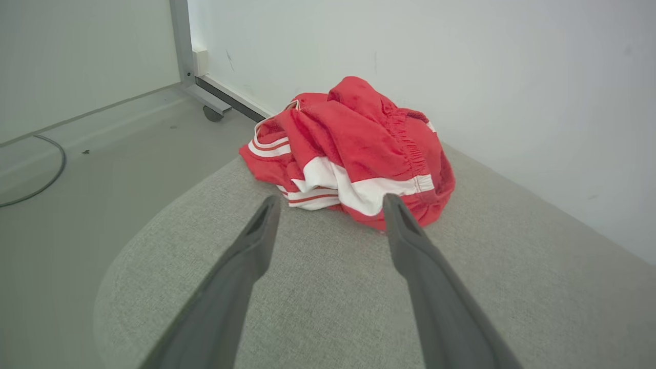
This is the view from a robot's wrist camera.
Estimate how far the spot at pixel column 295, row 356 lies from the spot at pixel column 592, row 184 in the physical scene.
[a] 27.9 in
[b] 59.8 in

a

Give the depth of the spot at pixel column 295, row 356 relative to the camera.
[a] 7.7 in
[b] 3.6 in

a

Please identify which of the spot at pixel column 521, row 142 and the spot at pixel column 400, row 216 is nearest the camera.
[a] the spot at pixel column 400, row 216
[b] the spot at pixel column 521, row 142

a

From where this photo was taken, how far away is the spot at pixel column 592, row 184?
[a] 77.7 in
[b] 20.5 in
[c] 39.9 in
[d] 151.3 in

b

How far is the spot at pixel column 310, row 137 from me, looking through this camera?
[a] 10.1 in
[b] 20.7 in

a

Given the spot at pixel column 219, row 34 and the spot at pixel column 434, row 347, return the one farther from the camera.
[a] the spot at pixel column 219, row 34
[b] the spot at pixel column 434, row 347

a

